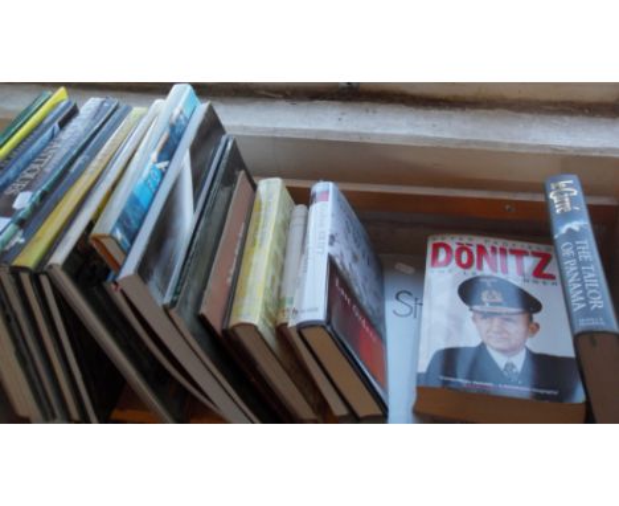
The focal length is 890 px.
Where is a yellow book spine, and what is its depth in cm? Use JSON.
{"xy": [74, 196], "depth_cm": 109.0}
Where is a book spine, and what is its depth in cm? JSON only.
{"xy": [152, 174], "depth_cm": 110.8}
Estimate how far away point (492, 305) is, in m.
1.275
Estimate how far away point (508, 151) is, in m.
1.364
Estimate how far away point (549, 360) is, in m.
1.202
